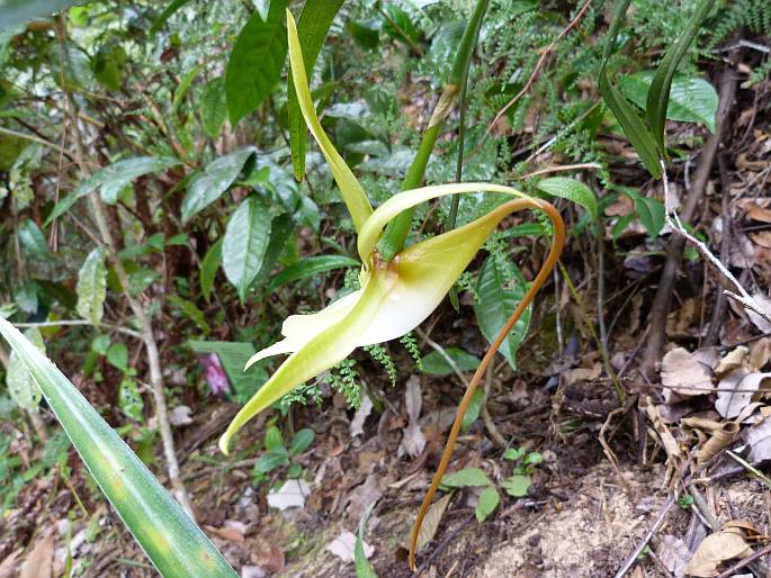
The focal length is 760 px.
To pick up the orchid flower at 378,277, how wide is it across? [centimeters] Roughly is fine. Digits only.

13

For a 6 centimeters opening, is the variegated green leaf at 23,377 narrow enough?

Yes

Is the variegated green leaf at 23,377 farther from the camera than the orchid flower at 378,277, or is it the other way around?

variegated green leaf

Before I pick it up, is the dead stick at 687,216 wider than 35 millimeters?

No

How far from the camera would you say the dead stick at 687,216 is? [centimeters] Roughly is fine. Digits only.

62

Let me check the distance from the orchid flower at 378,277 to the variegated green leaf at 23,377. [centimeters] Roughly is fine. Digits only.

51

